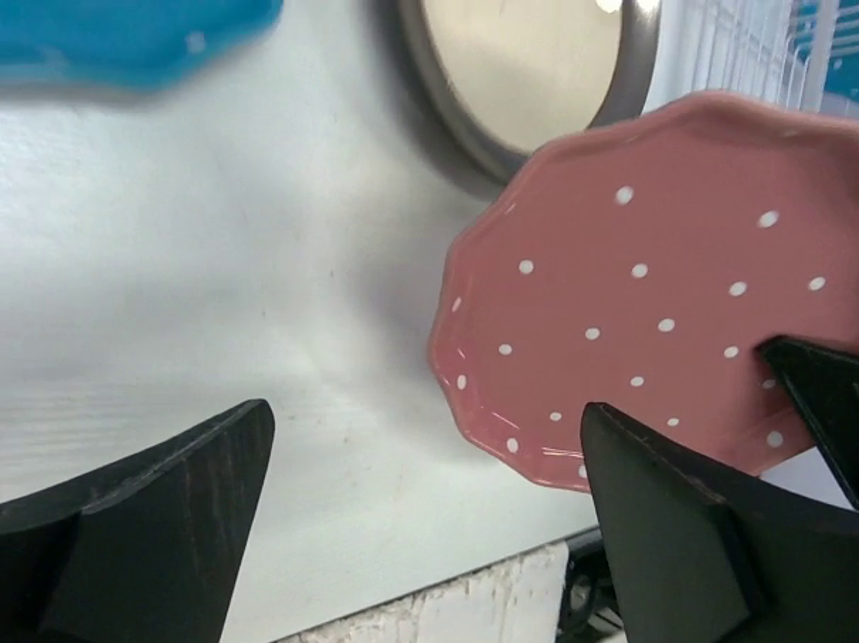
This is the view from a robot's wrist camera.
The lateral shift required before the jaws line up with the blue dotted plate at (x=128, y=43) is 11 cm to the left.
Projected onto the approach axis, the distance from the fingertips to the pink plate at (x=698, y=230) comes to 8 cm.
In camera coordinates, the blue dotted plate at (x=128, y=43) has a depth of 19 cm.
